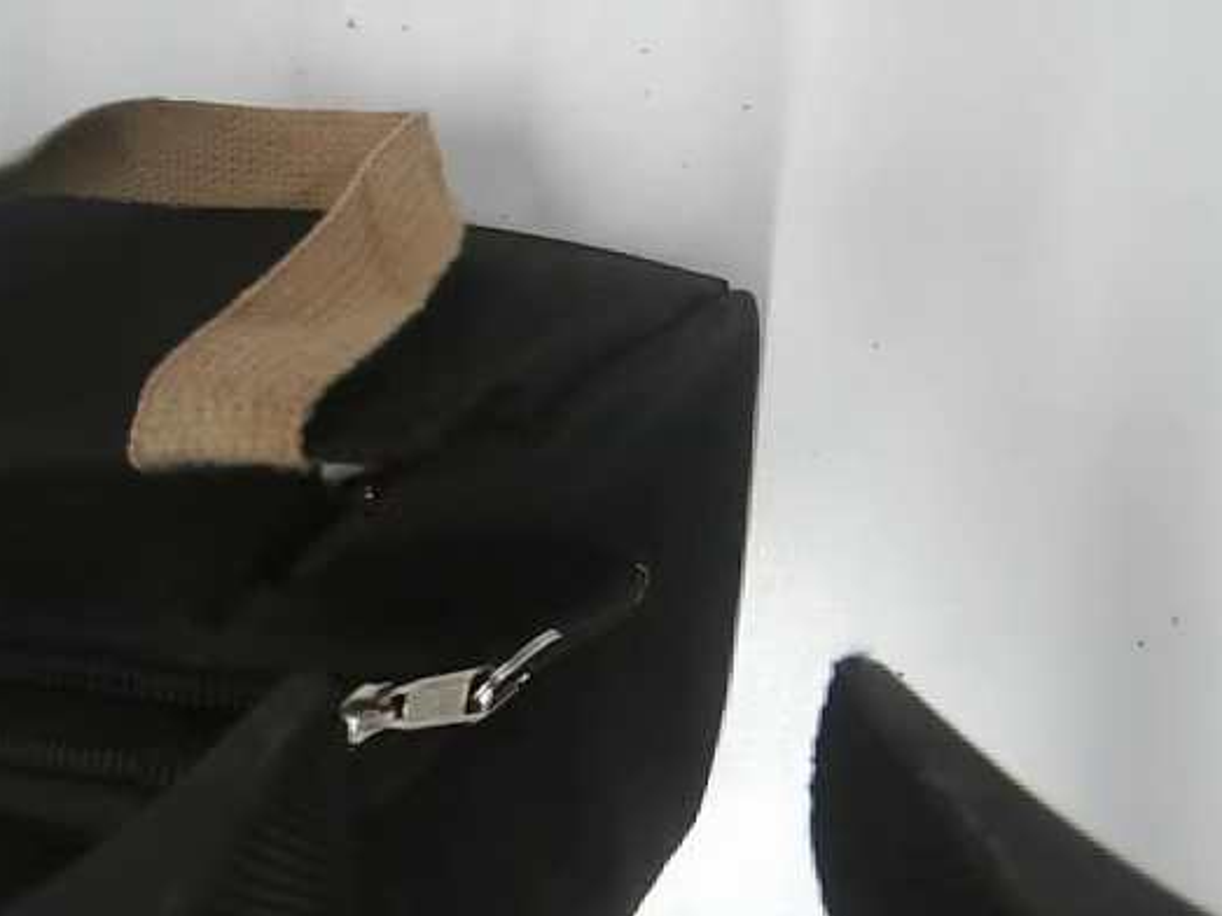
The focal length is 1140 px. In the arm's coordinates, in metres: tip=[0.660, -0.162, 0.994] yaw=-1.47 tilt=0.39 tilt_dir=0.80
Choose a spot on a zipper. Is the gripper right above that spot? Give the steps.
Zipper: pixel (445, 692)
Spot straight below the gripper: (758, 514)
Offset right in the image ≈ -0.036 m
Offset up in the image ≈ -0.010 m
Image right, in the arm's axes = (cos(yaw), sin(yaw)) = (cos(-1.47), sin(-1.47)) = (0.101, -0.995)
Image up, in the arm's axes = (-sin(yaw), cos(yaw)) = (0.995, 0.101)
Move = offset right × image right + offset up × image up = -0.036 × (0.101, -0.995) + (-0.010) × (0.995, 0.101) = (-0.014, 0.035) m
Goal = tip + move = (0.660, -0.162) + (-0.014, 0.035) = (0.646, -0.127) m
Length of the move = √((-0.014)² + 0.035²) = 0.038 m
Lined up (within 0.02 m)? 0.038 ≥ 0.02, so no
